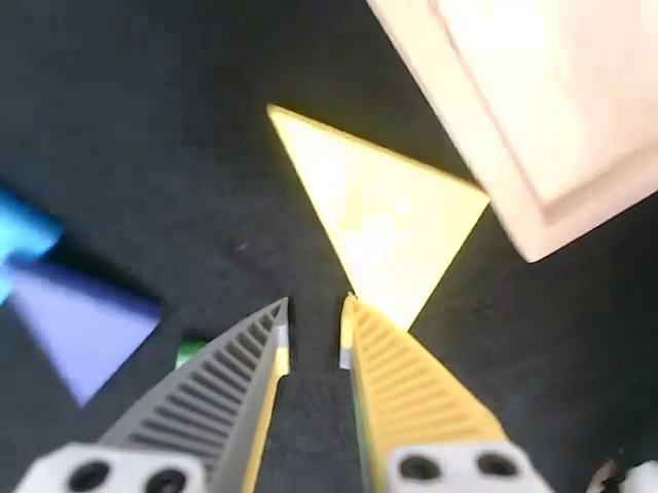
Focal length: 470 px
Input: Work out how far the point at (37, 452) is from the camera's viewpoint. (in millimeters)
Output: 183
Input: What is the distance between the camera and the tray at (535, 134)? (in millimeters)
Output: 124
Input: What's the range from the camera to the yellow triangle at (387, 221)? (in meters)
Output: 0.140
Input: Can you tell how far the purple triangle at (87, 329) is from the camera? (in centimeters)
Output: 14.3
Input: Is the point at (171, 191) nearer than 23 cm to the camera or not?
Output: yep
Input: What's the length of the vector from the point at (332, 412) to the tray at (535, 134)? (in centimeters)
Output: 12.5
